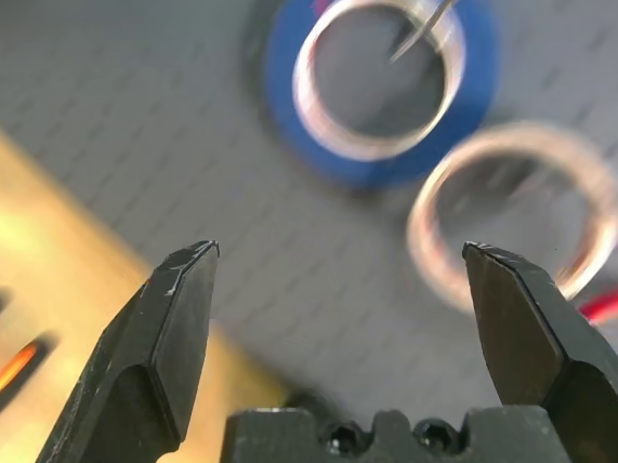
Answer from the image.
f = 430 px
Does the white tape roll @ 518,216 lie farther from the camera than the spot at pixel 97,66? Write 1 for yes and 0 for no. 0
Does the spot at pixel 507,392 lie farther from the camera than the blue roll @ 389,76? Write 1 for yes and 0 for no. 0
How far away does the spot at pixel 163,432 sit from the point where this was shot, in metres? Approx. 0.087 metres
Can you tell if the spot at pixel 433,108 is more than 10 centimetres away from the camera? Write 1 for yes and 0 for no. 1
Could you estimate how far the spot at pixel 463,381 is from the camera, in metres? Approx. 0.288 metres
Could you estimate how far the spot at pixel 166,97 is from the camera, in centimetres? Approx. 26.6 centimetres
